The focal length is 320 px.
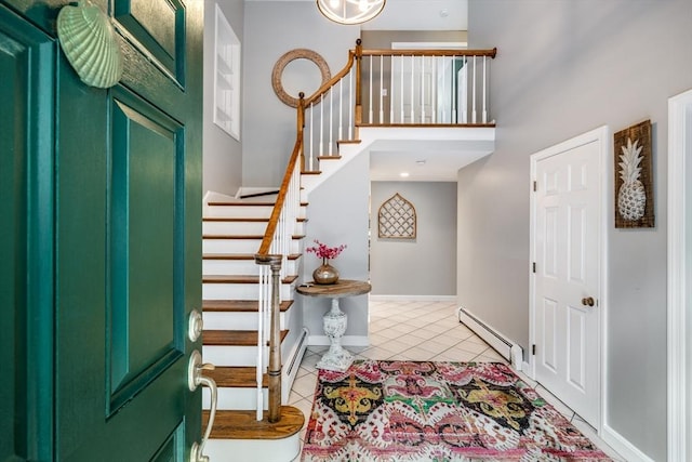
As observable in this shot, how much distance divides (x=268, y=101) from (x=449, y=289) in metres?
4.63

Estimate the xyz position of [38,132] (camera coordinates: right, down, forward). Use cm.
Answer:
(-36, -11, 37)

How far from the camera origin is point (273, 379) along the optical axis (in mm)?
2000

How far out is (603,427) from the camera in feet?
6.85

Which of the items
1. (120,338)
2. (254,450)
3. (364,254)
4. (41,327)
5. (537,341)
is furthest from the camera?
(364,254)

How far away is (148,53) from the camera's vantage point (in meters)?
0.59

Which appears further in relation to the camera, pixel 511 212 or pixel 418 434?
pixel 511 212

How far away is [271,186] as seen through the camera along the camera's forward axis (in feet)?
16.5

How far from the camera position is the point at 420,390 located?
8.88 feet

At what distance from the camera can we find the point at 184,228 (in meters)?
0.73

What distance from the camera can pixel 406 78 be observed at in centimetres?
550

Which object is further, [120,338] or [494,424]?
[494,424]

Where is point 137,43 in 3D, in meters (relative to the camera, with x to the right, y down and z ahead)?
(-0.36, -0.33, 0.56)

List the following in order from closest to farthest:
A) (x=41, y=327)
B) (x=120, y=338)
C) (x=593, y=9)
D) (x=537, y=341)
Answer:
(x=41, y=327) < (x=120, y=338) < (x=593, y=9) < (x=537, y=341)

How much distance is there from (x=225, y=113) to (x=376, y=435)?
166 inches

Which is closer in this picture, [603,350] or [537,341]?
[603,350]

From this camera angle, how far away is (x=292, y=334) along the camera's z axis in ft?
9.70

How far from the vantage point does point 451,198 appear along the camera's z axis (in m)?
6.15

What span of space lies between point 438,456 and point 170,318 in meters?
1.98

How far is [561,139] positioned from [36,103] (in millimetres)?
3049

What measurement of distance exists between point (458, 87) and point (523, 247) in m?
2.94

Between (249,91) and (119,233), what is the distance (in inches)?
197

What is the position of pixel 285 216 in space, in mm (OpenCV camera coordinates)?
(-546, -128, 2912)
